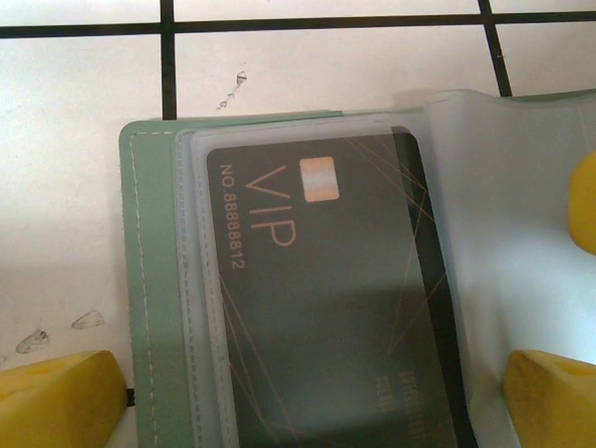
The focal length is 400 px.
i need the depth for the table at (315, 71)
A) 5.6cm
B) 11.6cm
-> B
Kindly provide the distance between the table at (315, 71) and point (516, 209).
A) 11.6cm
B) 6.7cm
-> B
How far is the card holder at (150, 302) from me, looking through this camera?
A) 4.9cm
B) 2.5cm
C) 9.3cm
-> C
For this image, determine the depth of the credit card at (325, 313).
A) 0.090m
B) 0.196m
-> A
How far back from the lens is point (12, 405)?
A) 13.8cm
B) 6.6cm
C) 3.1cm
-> B
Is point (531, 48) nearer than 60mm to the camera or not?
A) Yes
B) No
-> B
